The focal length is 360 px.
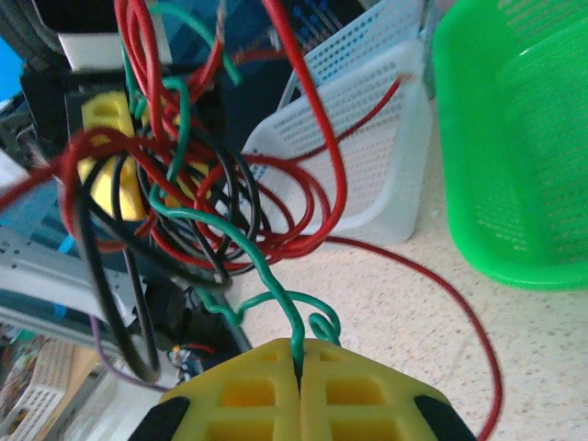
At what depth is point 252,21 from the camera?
29.78 inches

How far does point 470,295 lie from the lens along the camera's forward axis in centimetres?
33.0

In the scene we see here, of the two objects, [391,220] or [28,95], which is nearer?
[28,95]

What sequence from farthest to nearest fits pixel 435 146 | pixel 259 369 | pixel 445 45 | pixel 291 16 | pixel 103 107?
pixel 291 16 → pixel 435 146 → pixel 445 45 → pixel 103 107 → pixel 259 369

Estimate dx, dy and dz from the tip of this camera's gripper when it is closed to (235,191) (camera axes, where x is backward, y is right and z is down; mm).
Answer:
(-29, -22, -46)

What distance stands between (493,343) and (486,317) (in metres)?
0.023

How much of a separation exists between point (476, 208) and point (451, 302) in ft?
0.361

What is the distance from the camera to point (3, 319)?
71.5 cm

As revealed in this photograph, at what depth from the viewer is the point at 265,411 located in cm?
6.0

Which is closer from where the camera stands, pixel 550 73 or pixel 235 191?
pixel 235 191

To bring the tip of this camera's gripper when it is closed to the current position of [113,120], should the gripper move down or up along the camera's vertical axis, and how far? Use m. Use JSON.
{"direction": "up", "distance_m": 0.081}

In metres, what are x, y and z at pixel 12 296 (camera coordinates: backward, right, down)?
(-0.731, -0.581, 0.148)

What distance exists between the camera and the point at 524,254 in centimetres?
28.9

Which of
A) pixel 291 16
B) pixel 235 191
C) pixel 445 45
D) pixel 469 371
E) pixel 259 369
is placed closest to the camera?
pixel 259 369

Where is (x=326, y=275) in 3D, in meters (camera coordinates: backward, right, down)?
(-0.483, 0.042, 0.068)

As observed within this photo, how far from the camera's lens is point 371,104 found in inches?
20.33

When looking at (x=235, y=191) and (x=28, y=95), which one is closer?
(x=235, y=191)

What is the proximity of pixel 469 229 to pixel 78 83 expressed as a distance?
25.7 cm

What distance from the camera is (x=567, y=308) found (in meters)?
0.272

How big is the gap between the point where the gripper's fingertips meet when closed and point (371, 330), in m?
0.317

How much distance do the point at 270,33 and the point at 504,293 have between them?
0.706 meters

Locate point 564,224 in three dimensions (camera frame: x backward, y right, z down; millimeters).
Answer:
(-299, 226, 0)

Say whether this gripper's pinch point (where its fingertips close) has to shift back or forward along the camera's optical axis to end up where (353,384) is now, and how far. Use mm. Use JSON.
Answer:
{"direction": "back", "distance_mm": 21}

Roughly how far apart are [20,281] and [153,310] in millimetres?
159

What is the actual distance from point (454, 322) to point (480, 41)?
1.058 ft

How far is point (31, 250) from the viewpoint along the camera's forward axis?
0.436 m

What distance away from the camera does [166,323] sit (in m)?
0.495
